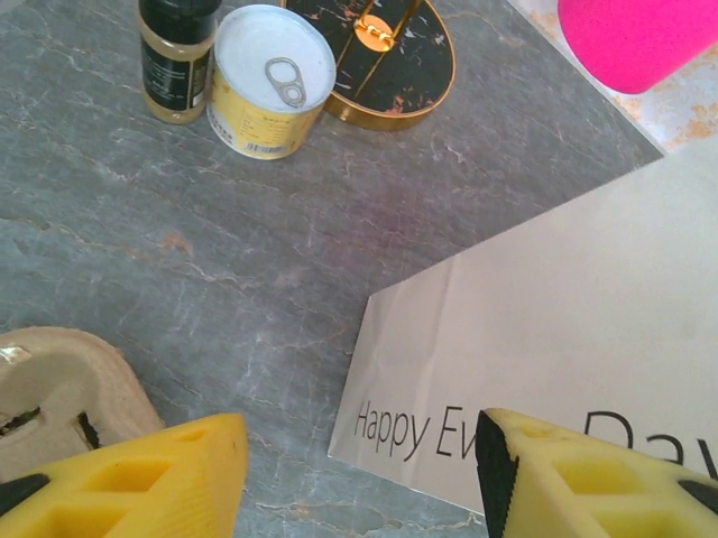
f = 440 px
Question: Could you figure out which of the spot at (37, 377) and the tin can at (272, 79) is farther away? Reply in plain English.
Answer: the tin can at (272, 79)

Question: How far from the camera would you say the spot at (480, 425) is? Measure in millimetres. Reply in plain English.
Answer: Looks like 88 mm.

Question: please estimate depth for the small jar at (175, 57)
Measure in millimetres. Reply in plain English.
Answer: 237 mm or so.

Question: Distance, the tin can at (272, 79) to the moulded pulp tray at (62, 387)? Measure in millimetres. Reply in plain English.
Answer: It's about 201 mm.

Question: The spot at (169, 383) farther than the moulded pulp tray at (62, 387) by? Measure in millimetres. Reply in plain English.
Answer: That's about 46 mm.

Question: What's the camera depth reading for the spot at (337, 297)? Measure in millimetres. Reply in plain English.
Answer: I'd estimate 309 mm.

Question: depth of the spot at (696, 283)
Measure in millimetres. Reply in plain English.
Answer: 110 mm or so.

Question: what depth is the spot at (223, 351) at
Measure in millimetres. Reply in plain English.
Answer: Roughly 272 mm from the viewpoint.

